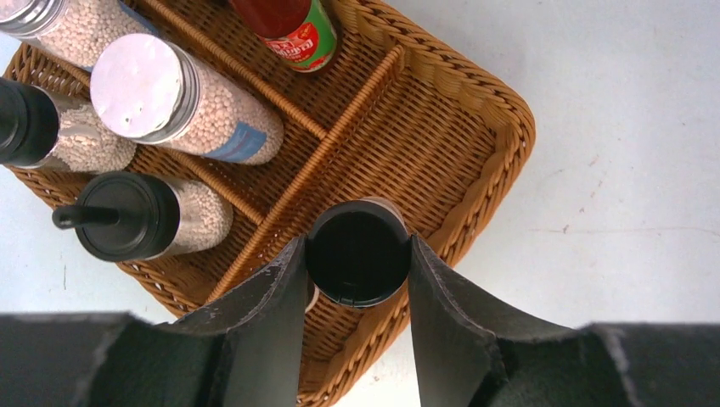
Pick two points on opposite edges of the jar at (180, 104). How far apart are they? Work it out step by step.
Physical size ≈ 14.6 cm
Endpoints: (95, 67), (279, 147)
Apparent size = sqrt((279 - 95)^2 + (147 - 67)^2) = 201 px
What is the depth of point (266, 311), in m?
0.076
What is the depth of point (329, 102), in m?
0.334
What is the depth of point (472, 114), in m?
0.313
